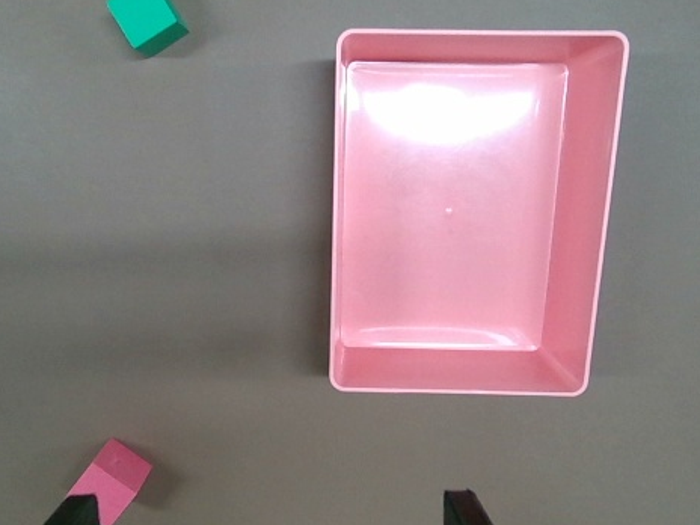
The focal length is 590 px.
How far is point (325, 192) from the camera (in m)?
0.61
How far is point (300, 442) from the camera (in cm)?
68.0
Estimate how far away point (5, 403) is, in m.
0.69
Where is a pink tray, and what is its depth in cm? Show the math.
Pixel: (477, 135)
Edges: (475, 393), (483, 32)
Size in pixels = √((483 − 475)² + (393 − 32)²) = 361 px
Physical size ≈ 32.7 cm
Distance from the camera = focal length × physical size ÷ size in pixels = 590 × 32.7 ÷ 361 = 53.4 cm
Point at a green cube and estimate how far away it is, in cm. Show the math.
Pixel: (151, 24)
Edges: (122, 32), (171, 1)
Size in pixels = √((171 − 122)² + (32 − 1)²) = 58 px
Physical size ≈ 5.3 cm
Distance from the camera = focal length × physical size ÷ size in pixels = 590 × 5.3 ÷ 58 = 53.9 cm
